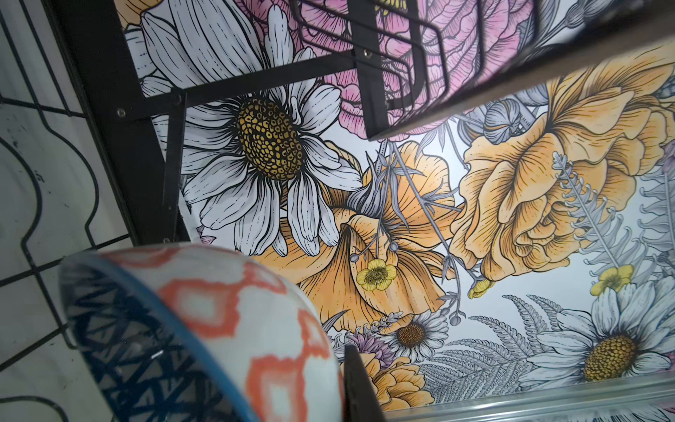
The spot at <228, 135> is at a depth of 31.2cm.
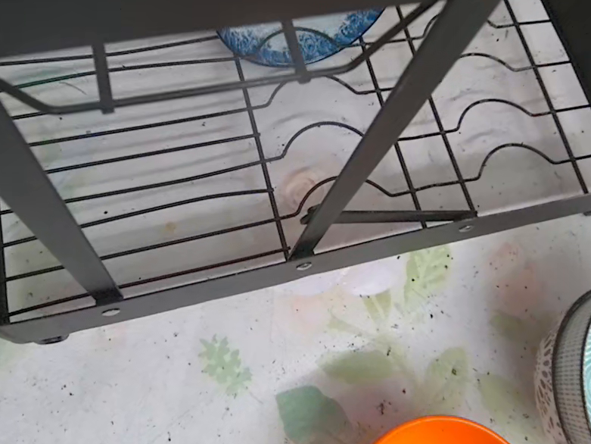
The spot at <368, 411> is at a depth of 30.5cm.
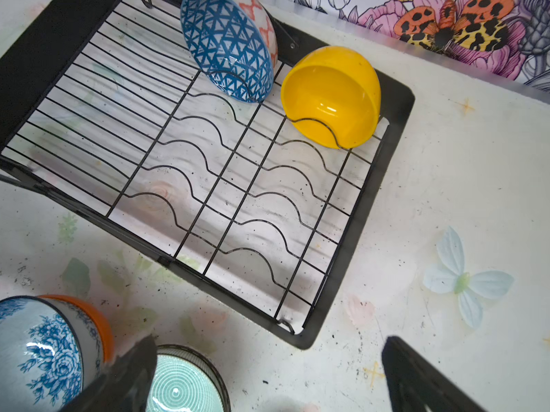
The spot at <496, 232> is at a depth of 31.2cm.
